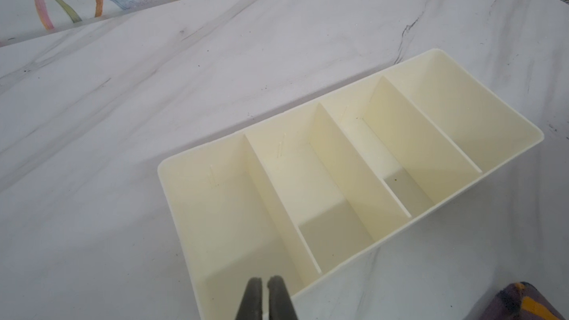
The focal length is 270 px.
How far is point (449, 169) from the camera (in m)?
0.223
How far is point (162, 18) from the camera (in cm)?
40.5
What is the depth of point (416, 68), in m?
0.274
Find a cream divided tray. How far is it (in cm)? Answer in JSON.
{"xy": [292, 194], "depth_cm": 25.5}
